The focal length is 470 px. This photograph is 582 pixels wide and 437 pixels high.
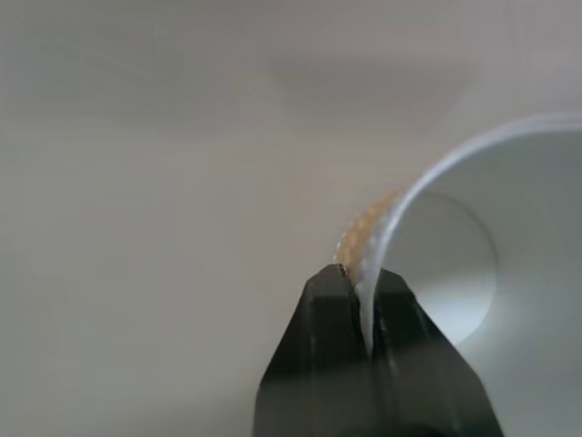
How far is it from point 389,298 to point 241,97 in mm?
108

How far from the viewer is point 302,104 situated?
0.548ft

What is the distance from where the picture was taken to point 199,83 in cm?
15.5

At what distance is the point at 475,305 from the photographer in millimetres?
136

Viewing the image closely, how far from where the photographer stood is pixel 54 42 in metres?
0.137

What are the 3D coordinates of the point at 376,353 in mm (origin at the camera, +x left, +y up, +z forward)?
(-12, -19, 65)

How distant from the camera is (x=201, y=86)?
155 millimetres

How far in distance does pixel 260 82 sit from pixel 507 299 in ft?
0.346

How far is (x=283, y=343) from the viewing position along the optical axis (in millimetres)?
67

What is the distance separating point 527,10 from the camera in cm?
21.4

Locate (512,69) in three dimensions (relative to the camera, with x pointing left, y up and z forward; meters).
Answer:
(-0.099, 0.067, 0.208)

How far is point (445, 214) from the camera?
0.430 feet

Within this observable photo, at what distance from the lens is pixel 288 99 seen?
16.6 centimetres

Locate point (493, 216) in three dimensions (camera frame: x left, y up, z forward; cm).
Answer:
(-5.4, 0.1, 12.4)
